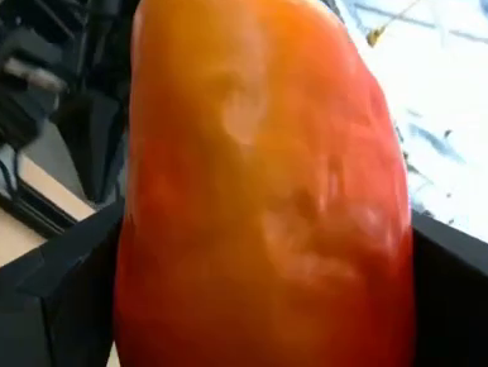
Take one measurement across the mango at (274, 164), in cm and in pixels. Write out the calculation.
Physical span: about 5.4 cm
Edge pixels: (128, 164), (402, 164)
Span in the image = 402 - 128 = 274 px
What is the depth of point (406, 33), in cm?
409.2
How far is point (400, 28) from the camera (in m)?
4.13
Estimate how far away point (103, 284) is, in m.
0.08
